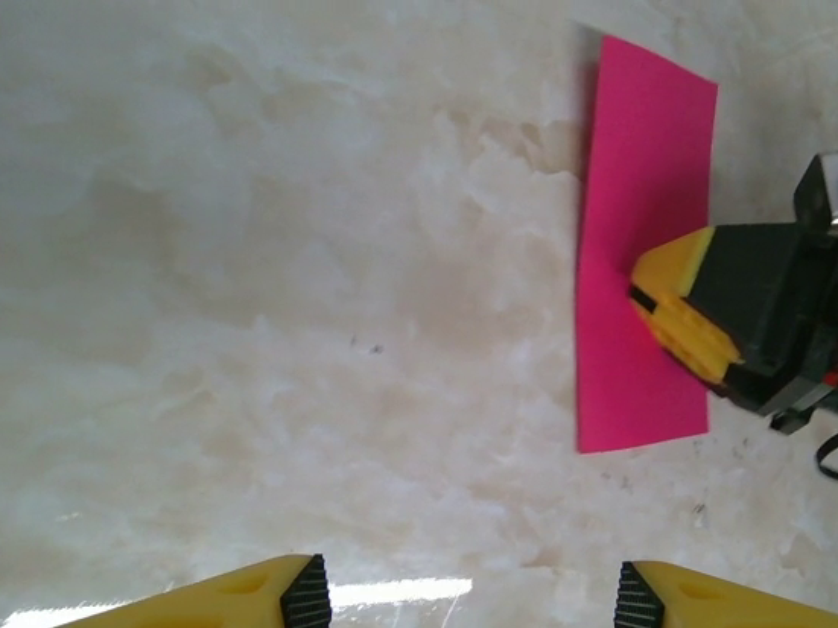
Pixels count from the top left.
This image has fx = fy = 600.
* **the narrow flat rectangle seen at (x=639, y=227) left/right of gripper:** right
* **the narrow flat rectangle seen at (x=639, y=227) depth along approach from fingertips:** 23.2 centimeters
